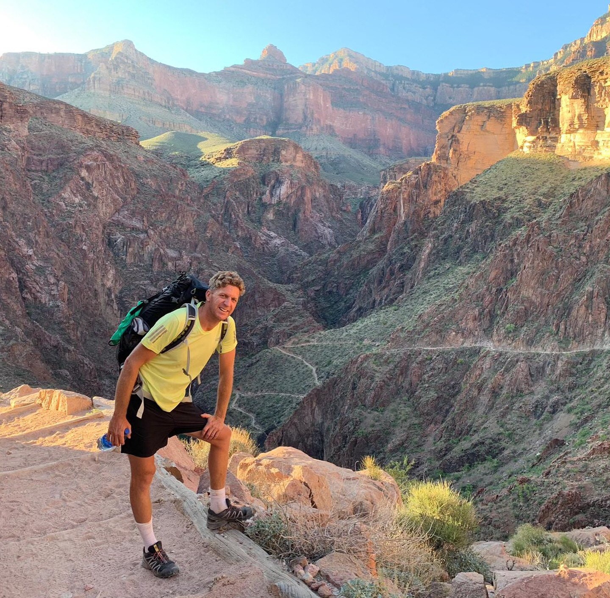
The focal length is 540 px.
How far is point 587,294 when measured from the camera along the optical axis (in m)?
25.9

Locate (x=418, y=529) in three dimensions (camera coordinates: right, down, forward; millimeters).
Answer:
(1334, 2710, 6395)

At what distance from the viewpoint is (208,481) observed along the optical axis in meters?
7.41

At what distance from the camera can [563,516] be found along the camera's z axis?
540 inches

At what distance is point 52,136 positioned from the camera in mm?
54812

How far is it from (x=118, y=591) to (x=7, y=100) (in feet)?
182

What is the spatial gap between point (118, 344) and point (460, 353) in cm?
2737

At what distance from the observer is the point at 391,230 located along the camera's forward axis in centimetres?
6150

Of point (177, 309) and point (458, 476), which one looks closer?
point (177, 309)

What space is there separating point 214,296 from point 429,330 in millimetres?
29474

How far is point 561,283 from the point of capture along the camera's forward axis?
95.0ft

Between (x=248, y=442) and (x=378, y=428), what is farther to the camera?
(x=378, y=428)

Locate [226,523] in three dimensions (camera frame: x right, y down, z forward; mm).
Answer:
(-727, 2074, 5023)

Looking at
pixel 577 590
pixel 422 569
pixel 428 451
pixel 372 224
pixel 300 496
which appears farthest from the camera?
pixel 372 224

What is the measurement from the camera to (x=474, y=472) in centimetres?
2094

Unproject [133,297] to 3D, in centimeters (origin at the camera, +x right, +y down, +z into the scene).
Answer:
(-1590, -10, 5041)

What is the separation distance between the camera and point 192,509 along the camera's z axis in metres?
5.51

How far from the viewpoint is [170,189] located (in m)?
64.2

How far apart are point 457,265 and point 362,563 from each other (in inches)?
1537

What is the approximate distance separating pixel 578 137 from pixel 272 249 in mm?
43543

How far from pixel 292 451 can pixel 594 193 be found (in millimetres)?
29344

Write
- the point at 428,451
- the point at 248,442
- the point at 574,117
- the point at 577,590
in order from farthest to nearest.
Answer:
1. the point at 574,117
2. the point at 428,451
3. the point at 248,442
4. the point at 577,590

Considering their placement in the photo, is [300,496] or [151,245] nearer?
[300,496]
